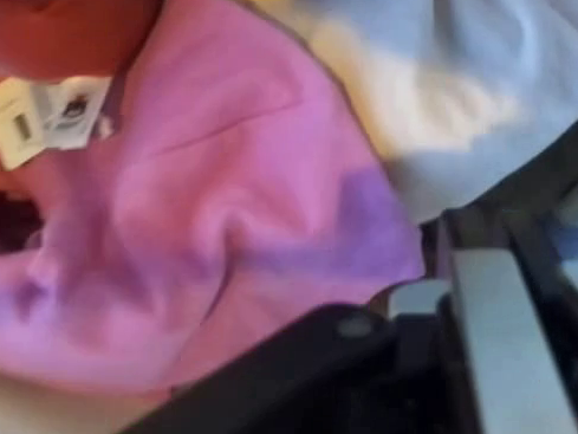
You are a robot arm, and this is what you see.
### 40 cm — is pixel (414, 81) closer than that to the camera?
yes

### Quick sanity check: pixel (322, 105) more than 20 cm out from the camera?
yes

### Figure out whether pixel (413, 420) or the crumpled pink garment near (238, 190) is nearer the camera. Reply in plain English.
Pixel (413, 420) is closer to the camera.

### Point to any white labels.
(43, 121)

